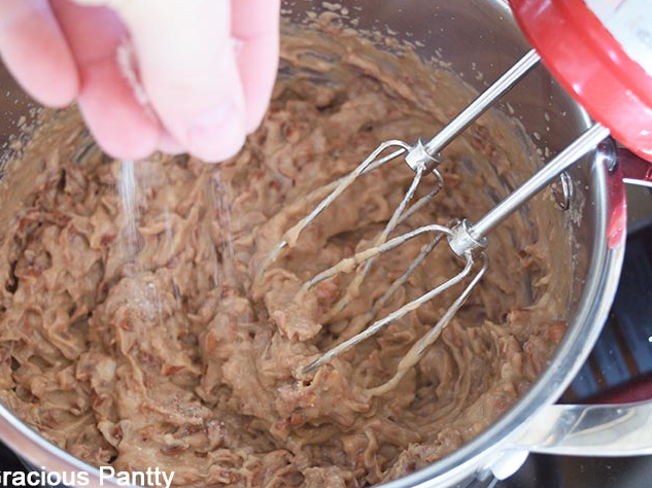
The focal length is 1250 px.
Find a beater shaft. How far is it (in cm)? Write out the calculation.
Location: (526, 189)
Edge pixels: (452, 249), (605, 128)
Apparent size = sqrt((605 - 452)^2 + (249 - 128)^2) = 195 px
Actual size: about 6.2 cm
Distance = focal length * actual size / apparent size = 1250 * 6.2 / 195 = 39.7 cm
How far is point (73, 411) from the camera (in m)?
0.461
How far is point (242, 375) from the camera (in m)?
0.469
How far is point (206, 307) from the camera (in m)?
0.494
